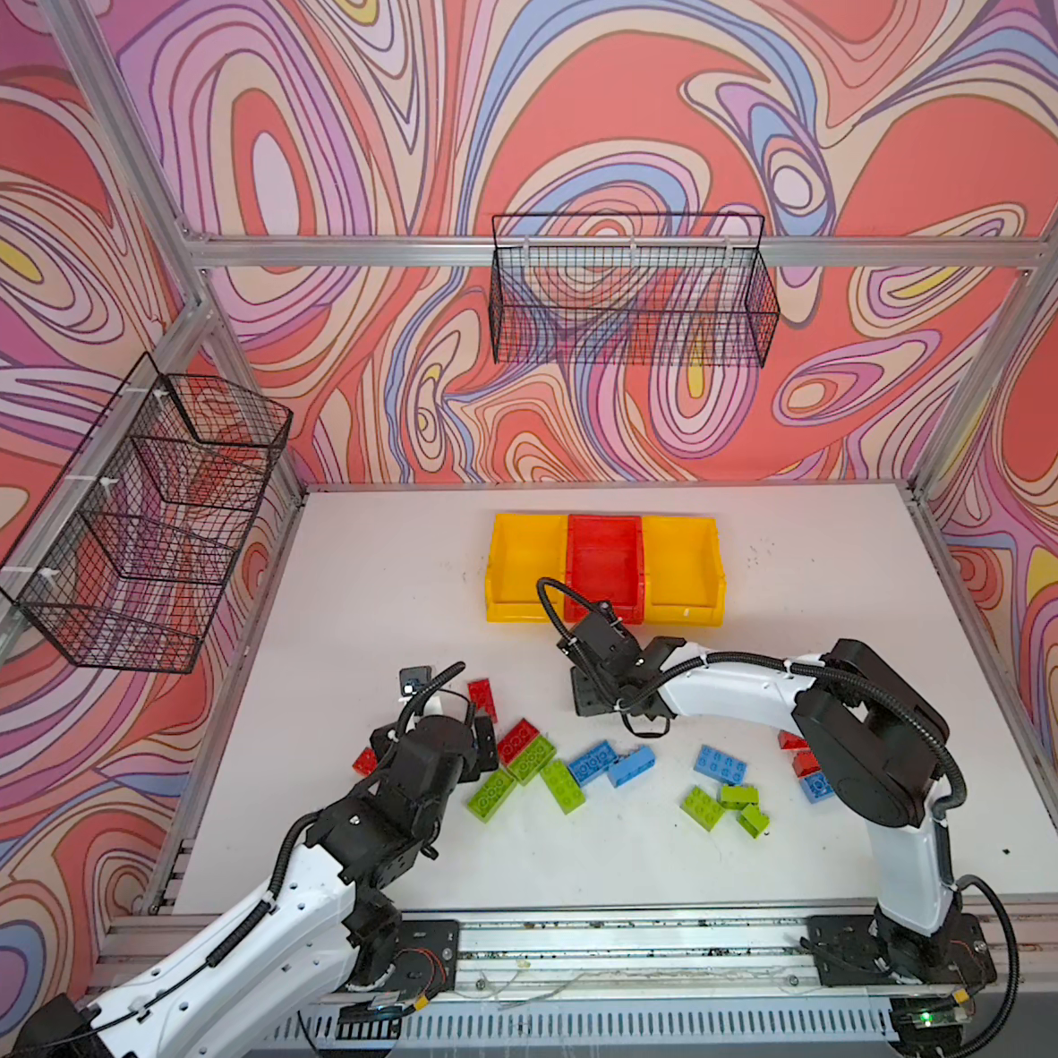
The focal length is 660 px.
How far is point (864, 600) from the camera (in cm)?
107.5
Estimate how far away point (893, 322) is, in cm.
105.0
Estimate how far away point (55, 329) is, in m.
0.709
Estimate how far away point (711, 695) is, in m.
0.632
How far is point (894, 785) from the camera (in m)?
0.502
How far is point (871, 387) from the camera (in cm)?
113.9
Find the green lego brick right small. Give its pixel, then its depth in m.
(744, 797), 0.851 m
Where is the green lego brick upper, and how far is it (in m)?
(533, 756), 0.883 m
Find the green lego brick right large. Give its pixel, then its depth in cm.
(707, 810), 84.0 cm
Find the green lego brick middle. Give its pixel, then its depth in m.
(567, 792), 0.859 m
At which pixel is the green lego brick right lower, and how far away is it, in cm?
(755, 822), 82.5 cm
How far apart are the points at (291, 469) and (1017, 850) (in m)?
1.278
